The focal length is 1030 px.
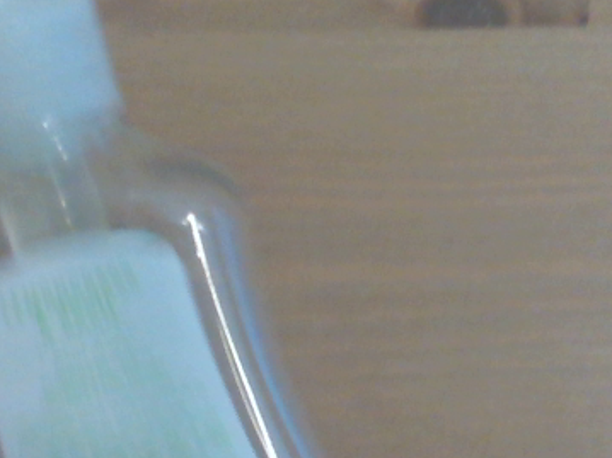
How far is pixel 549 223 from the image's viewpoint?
220mm

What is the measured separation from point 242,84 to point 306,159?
21 millimetres

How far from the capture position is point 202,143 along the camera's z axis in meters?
0.216

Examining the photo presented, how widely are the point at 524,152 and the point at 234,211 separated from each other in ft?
0.207

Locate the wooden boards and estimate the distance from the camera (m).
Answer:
(573, 200), 0.221 m

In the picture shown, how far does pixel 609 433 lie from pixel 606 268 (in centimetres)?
3.5

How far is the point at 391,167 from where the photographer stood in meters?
0.218

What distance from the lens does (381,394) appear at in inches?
8.30

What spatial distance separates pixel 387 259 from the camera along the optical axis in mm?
215

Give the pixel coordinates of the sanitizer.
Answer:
[138, 436]

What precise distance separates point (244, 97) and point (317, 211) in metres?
0.029

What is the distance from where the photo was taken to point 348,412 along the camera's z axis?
0.210 metres

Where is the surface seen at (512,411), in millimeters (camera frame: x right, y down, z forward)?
(43, 38, 213)

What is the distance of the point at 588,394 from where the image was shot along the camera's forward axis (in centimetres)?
21.5

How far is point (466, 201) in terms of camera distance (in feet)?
0.718

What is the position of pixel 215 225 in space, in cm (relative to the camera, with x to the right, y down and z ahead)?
(-1.9, -0.1, 21.2)
